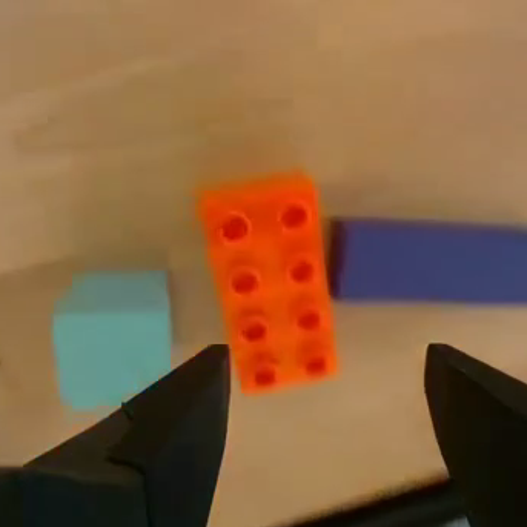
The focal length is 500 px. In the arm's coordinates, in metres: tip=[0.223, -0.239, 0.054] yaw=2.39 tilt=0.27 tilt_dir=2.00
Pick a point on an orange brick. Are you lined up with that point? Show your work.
Orange brick: at (266, 280)
Going straight down, the gripper lands at: (260, 264)
Error right in the image ≈ 0.001 m
Error up in the image ≈ -0.006 m
Image right, in the arm's axes = (cos(yaw), sin(yaw)) = (cos(2.39), sin(2.39)) = (-0.731, 0.683)
Image up, in the arm's axes = (-sin(yaw), cos(yaw)) = (-0.683, -0.731)
Move = error right × image right + error up × image up = 0.001 × (-0.731, 0.683) + (-0.006) × (-0.683, -0.731) = (0.003, 0.005) m
Target = tip + move = (0.223, -0.239) + (0.003, 0.005) = (0.226, -0.234) m
Distance to move = √(0.003² + 0.005²) = 0.006 m
Lined up (within 0.02 m)? 0.006 < 0.02, so yes
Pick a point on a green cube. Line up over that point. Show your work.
Green cube: at (111, 334)
Going straight down, the gripper lands at: (260, 264)
Error right in the image ≈ -0.049 m
Error up in the image ≈ -0.017 m
Image right, in the arm's axes = (cos(yaw), sin(yaw)) = (cos(2.39), sin(2.39)) = (-0.731, 0.683)
Image up, in the arm's axes = (-sin(yaw), cos(yaw)) = (-0.683, -0.731)
Move = error right × image right + error up × image up = -0.049 × (-0.731, 0.683) + (-0.017) × (-0.683, -0.731) = (0.047, -0.021) m
Target = tip + move = (0.223, -0.239) + (0.047, -0.021) = (0.270, -0.260) m
Distance to move = √(0.047² + (-0.021)²) = 0.051 m
Lined up to begin with (within 0.02 m)? 0.051 ≥ 0.02, so no
